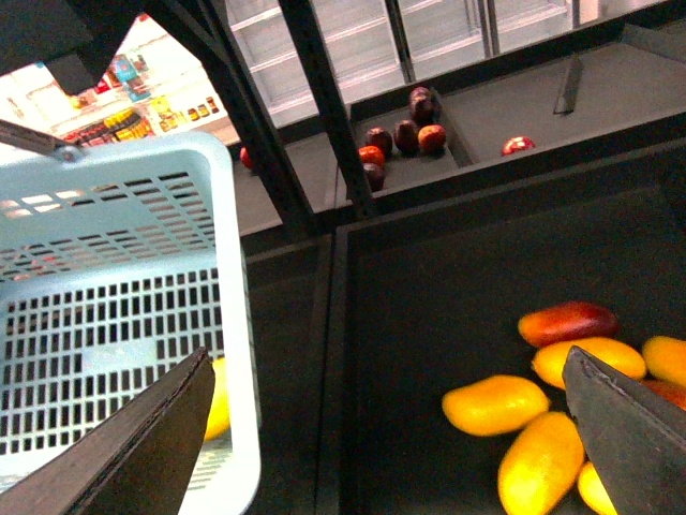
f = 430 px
Depth to the basket at [230, 323], please.
30.7 cm
Range to point [88, 85]?
34.9 cm
Please report the distance between the lens and the mangoes at [498, 403].
49.3 cm
